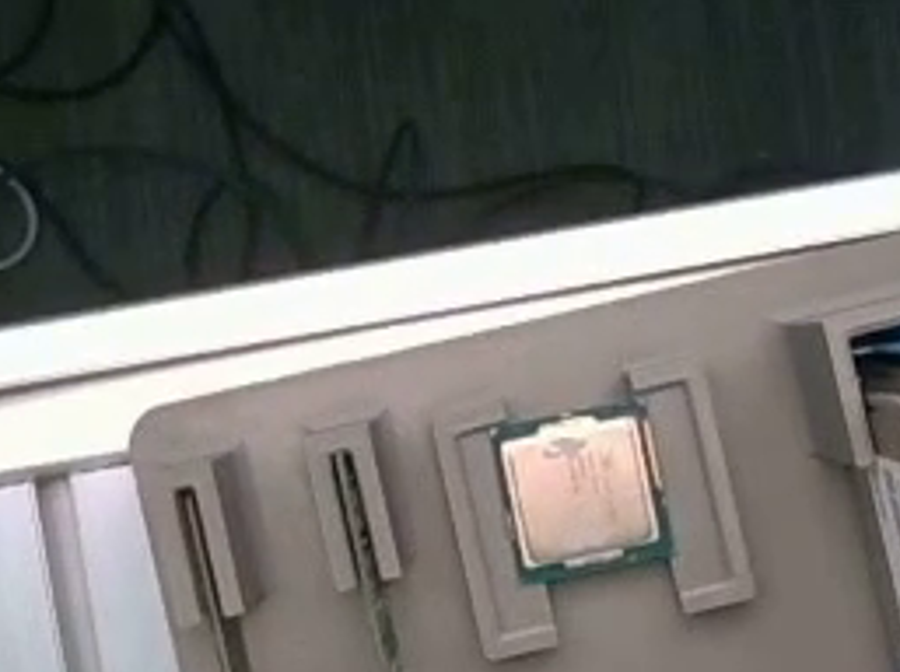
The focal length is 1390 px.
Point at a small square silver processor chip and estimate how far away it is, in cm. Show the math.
Location: (576, 470)
Edge pixels: (568, 413), (597, 568)
Span in pixels = √((597 - 568)² + (568 - 413)²) = 158 px
Actual span ≈ 3.7 cm
Depth = focal length · actual span / span in pixels = 1390 · 3.7 / 158 = 32.6 cm
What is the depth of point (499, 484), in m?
0.32
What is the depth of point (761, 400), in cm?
33.4
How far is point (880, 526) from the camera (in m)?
0.31
